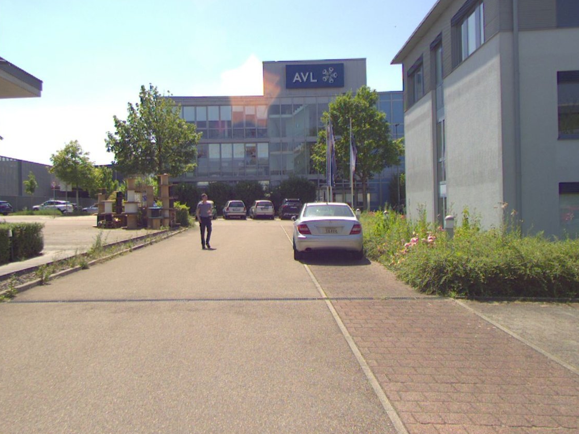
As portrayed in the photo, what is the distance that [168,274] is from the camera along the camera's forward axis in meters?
10.4

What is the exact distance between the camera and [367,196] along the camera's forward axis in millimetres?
42975

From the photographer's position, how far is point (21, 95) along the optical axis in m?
15.6

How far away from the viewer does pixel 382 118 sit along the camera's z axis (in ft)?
140

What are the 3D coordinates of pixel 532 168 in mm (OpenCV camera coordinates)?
(7159, -1402, 16216)

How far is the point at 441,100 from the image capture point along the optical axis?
23.4 meters

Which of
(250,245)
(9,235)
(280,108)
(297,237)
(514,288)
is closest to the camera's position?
(514,288)

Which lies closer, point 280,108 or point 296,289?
point 296,289

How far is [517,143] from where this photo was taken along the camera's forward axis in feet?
53.1

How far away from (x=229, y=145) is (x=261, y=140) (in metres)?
3.13

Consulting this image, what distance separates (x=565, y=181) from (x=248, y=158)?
36.3 m

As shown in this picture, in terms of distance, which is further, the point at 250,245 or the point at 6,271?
the point at 250,245

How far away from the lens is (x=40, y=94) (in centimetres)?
1580

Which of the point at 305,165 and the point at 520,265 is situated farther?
the point at 305,165

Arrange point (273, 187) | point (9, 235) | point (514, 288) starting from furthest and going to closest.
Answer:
1. point (273, 187)
2. point (9, 235)
3. point (514, 288)

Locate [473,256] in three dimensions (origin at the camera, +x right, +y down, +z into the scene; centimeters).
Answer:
(289, 61, 857)

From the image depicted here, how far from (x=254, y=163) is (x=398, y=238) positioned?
37.6 metres

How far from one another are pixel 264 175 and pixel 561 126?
117 feet

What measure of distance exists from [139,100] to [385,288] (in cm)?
3482

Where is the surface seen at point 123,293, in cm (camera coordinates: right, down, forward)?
(-278, 123, 837)

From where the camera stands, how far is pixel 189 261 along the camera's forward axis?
42.0 feet

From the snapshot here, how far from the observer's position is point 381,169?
44.9 meters

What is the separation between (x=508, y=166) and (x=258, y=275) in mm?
9565
